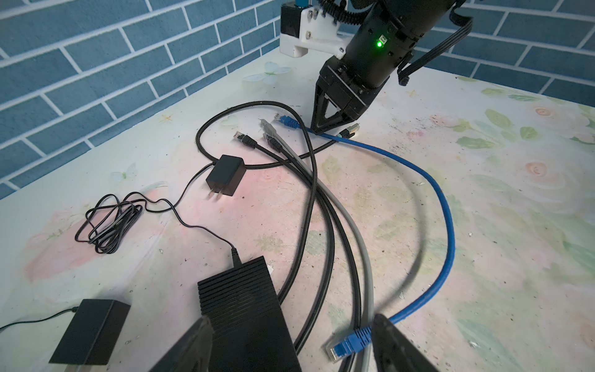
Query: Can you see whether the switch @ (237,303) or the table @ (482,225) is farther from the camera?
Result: The table.
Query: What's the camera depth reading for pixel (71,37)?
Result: Roughly 32.7 cm.
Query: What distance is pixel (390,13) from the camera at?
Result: Roughly 19.2 cm.
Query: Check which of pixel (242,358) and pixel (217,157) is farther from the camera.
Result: Pixel (217,157).
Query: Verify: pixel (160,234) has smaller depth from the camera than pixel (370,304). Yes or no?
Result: No.
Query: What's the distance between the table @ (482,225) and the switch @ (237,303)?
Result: Roughly 28.7 cm.
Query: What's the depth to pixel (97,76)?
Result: Roughly 36.8 cm.
